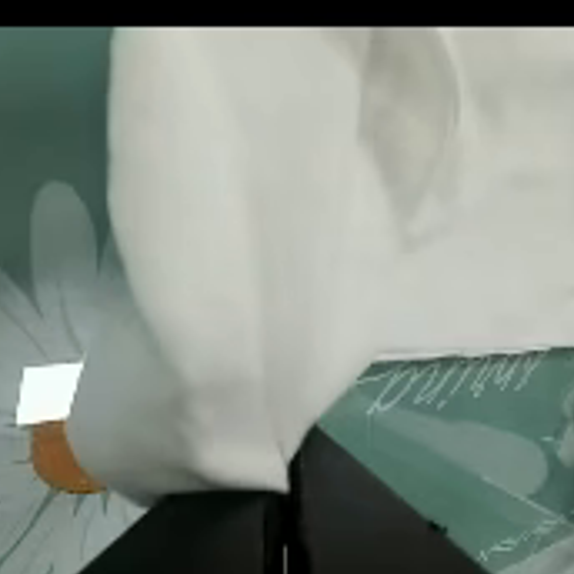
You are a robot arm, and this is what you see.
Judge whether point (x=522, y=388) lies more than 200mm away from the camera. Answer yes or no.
yes
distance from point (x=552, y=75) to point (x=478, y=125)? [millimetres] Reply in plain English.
Measured point to point, point (x=552, y=75) and point (x=478, y=125) are 30mm apart.
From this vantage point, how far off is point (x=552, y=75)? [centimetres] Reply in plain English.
The depth of point (x=552, y=75) is 24.0cm.
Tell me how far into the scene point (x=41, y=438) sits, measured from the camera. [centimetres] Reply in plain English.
In this image, the depth of point (x=41, y=438) is roughly 18.0cm.
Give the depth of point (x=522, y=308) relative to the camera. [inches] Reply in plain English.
In camera coordinates, point (x=522, y=308) has a depth of 11.3in.
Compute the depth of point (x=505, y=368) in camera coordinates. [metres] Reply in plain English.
Point (x=505, y=368) lies at roughly 0.302m from the camera.
